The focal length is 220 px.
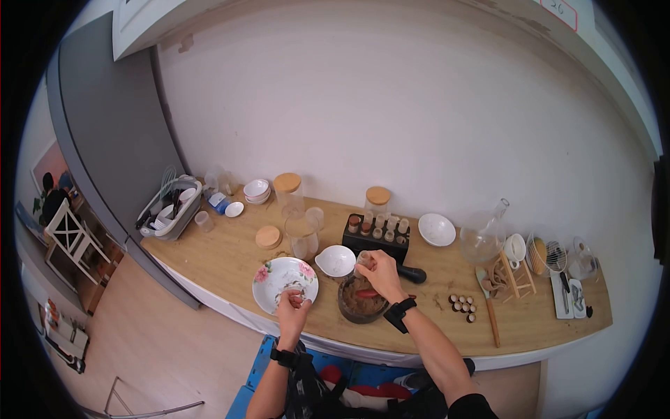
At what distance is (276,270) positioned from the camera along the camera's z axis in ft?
2.100

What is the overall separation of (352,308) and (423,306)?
245mm

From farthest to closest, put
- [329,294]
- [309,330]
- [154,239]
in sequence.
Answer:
1. [154,239]
2. [329,294]
3. [309,330]

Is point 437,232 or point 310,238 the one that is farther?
point 437,232

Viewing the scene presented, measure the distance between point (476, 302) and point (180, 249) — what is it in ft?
3.676

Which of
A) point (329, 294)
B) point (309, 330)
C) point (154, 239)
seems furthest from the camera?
point (154, 239)

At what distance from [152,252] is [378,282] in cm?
96.5

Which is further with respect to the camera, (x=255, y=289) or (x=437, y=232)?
(x=437, y=232)

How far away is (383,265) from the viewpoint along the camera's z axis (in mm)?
446

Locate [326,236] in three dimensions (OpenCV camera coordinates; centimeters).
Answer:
(-5.8, 9.4, 77.7)

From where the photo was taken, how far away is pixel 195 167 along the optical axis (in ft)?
2.841

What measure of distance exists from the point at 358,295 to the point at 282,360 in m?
0.276

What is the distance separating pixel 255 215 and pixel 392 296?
2.155ft

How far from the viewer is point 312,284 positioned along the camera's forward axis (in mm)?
612

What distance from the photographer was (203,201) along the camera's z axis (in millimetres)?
860

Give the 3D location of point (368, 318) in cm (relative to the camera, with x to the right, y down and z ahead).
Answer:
(6.8, 27.4, 49.8)

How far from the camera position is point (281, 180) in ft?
2.401

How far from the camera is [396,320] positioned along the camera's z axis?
401 millimetres

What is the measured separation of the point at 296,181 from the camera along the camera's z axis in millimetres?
724

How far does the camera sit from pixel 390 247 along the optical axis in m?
0.659

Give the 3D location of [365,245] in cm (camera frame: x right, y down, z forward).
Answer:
(7.4, 10.9, 67.4)

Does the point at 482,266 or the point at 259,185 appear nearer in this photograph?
the point at 482,266

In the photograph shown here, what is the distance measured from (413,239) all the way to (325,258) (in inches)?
12.39
